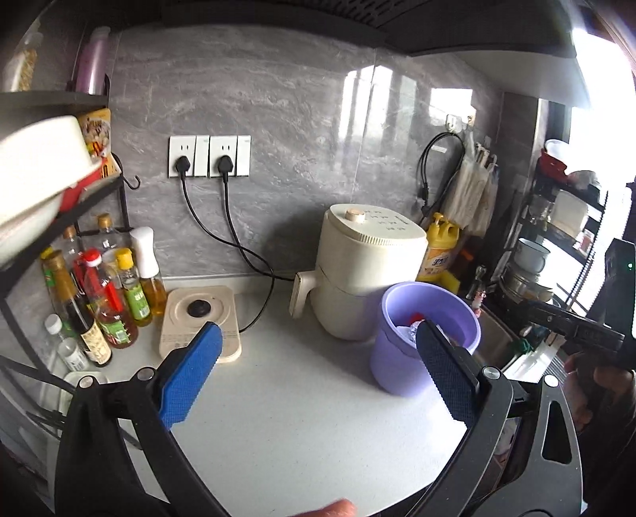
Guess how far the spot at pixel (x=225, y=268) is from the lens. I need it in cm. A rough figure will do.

58

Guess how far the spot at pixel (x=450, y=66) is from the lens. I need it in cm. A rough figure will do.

48

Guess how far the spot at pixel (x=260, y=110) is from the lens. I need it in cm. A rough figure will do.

43

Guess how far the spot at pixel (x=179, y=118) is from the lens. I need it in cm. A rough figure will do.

38

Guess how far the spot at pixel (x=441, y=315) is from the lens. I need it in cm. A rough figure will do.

46

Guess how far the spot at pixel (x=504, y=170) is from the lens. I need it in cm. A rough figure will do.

66

